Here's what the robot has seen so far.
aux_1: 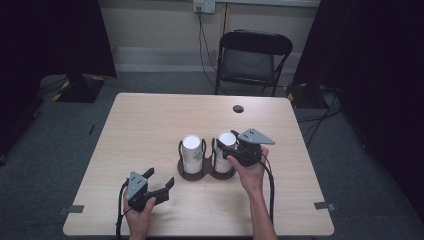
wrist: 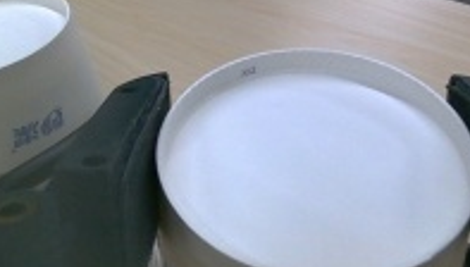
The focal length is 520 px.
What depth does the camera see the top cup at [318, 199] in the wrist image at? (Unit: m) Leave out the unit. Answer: 0.079
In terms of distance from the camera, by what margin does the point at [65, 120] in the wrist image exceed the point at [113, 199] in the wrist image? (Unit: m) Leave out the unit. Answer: 0.078
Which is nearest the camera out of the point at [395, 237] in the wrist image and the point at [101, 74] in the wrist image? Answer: point at [395, 237] in the wrist image
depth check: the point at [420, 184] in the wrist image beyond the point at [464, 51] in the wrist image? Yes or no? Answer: No.
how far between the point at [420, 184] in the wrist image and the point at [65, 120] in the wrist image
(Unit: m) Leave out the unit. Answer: 0.102
